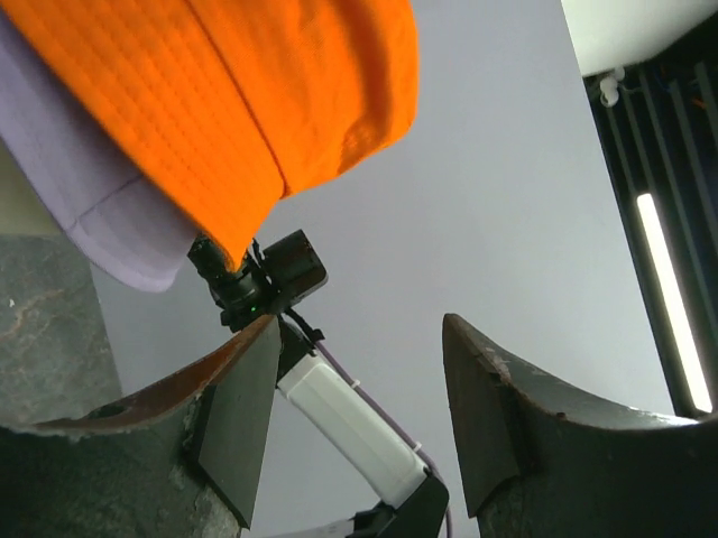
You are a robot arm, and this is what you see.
(1) how much left or right till im lined up with the mannequin
(in mm)
Solution: Left 156 millimetres
(2) How far forward along the tool axis does the fabric near (113, 212) sit relative to the gripper's fingertips in mm?
Solution: 47 millimetres
(3) How far off are the gripper fingertips from the orange hat in mm?
Solution: 98 millimetres
(4) Is the fabric near (113, 212) leftwards compared to the claw?
Solution: Yes
(5) Tell me how much farther the gripper must advance to line up with the mannequin. (in mm)
Solution: 69 millimetres
